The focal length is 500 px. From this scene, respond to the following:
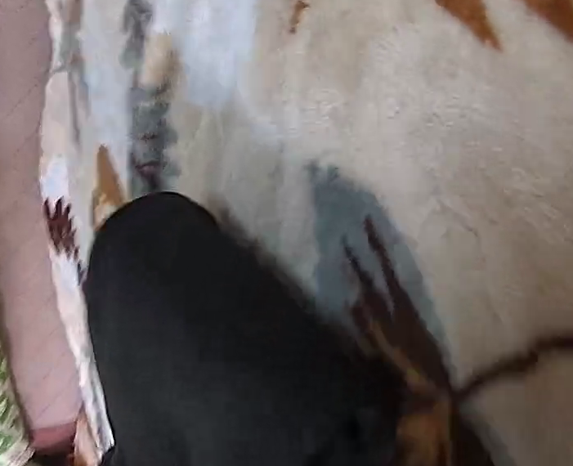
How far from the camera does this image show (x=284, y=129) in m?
0.143

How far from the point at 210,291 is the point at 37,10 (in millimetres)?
435

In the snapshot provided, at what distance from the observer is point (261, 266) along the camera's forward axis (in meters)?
0.151

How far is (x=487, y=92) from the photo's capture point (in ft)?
0.277

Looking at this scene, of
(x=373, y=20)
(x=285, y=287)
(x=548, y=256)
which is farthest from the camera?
(x=285, y=287)

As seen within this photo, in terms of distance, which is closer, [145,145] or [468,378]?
[468,378]

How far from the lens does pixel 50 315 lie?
1.800 ft

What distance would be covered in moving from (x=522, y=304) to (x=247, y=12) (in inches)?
4.56

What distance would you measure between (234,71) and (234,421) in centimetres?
10.9

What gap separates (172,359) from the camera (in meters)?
0.138

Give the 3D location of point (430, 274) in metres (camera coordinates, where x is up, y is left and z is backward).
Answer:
(-0.008, -0.030, -0.103)

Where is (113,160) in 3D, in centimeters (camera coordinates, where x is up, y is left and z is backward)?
(4.8, 10.4, -29.8)

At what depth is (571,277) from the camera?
74 millimetres

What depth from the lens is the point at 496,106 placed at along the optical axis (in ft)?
0.273

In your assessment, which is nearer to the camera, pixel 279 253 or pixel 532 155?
pixel 532 155

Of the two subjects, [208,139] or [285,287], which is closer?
[285,287]

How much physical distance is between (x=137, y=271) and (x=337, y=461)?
0.287ft

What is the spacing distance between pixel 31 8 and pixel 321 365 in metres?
0.477

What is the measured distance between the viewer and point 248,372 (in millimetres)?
121

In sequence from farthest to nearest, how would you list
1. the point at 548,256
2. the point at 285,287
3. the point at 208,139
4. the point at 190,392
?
the point at 208,139, the point at 285,287, the point at 190,392, the point at 548,256

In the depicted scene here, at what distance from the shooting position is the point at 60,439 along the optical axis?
2.019 ft

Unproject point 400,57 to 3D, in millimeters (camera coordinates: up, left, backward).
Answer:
(38, -25, -101)

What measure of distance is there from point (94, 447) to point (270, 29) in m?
0.576
